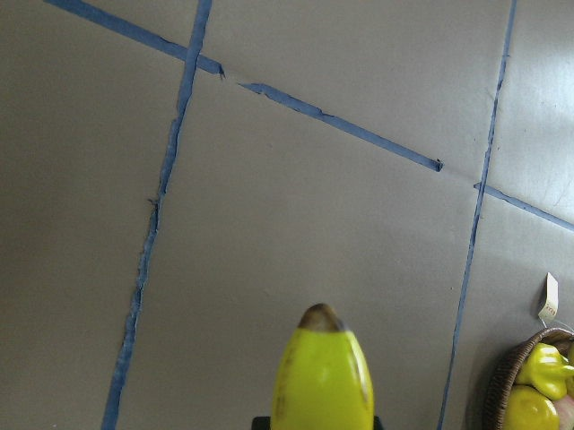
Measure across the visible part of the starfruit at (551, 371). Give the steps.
Physical size ≈ 6.0 cm
Opposite edges: (526, 360), (566, 379)
Apparent size = sqrt((566 - 526)^2 + (379 - 360)^2) = 44 px
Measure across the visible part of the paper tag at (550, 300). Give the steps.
Physical size ≈ 6.9 cm
Opposite edges: (545, 322), (555, 280)
Apparent size = sqrt((555 - 545)^2 + (322 - 280)^2) = 43 px
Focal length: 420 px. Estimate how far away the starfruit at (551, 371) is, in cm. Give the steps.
Distance from the camera = focal length * physical size / apparent size = 420 * 6.0 / 44 = 57.3 cm
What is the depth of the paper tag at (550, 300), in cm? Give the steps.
Distance from the camera = focal length * physical size / apparent size = 420 * 6.9 / 43 = 67.4 cm
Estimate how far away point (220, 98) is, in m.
0.320
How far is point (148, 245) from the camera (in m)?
0.297
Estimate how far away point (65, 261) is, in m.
0.268
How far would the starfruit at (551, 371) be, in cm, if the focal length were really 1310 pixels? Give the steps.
Distance from the camera = focal length * physical size / apparent size = 1310 * 6.0 / 44 = 178.6 cm
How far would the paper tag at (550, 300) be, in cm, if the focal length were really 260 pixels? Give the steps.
Distance from the camera = focal length * physical size / apparent size = 260 * 6.9 / 43 = 41.7 cm
